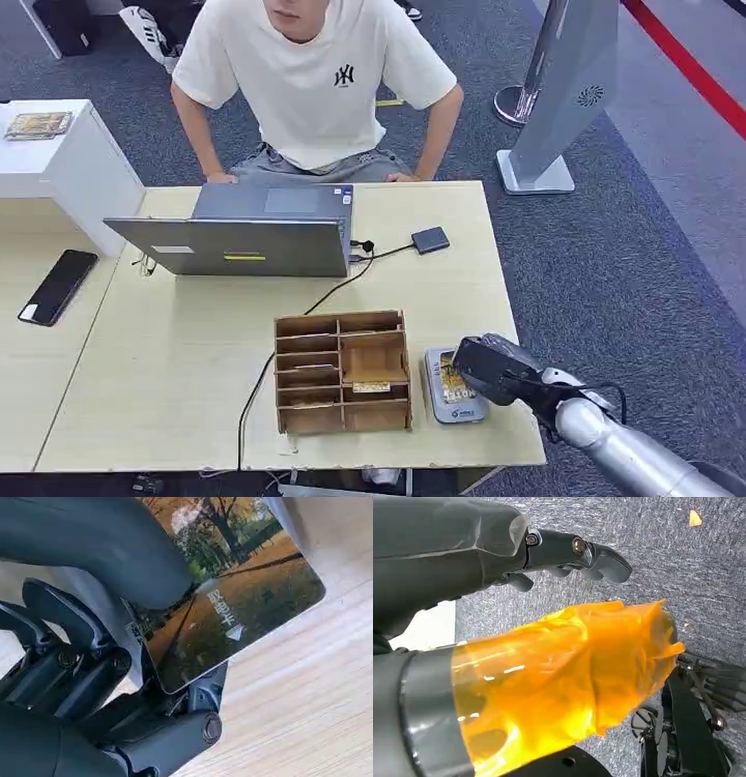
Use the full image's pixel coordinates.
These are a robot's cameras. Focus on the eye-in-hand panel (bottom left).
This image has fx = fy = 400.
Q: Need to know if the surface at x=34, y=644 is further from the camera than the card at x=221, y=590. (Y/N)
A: Y
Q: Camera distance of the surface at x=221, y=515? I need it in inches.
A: Close to 4.9 in.
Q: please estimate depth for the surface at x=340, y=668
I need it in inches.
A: 8.2 in from the camera.
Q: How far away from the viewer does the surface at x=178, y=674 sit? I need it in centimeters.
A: It's roughly 12.7 cm from the lens.
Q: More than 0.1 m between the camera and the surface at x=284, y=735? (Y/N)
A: Y
